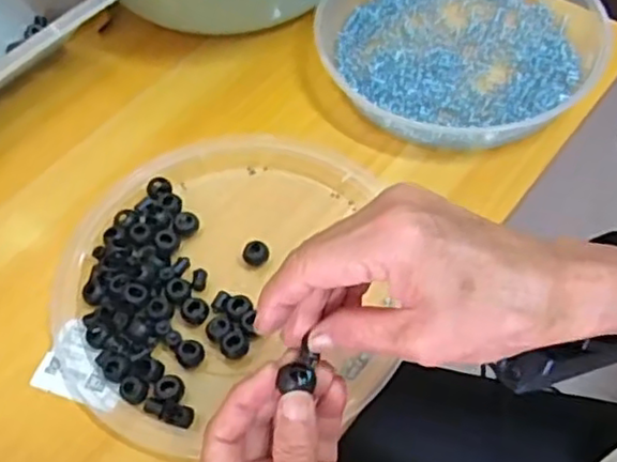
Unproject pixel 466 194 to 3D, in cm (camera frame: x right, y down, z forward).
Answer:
(12.0, -2.8, 53.7)

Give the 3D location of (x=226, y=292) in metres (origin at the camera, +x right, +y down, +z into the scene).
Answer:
(-0.054, 0.041, 0.478)

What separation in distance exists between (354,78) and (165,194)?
6.96 inches

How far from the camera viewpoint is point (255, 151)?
0.54 meters

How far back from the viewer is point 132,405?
435mm

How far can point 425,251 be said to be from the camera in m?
0.26

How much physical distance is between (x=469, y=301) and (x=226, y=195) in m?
0.30

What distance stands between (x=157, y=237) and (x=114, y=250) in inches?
1.19

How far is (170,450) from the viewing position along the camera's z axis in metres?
0.42

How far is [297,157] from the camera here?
53.7 centimetres

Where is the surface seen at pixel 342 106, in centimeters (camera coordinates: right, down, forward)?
(2.7, -9.8, 56.7)

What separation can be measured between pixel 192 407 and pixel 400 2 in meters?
0.39

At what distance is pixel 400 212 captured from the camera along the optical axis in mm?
265

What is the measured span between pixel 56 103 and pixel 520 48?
389 millimetres

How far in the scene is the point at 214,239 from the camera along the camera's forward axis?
0.51 meters

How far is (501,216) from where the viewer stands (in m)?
0.53

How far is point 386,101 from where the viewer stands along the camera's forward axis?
1.829 feet
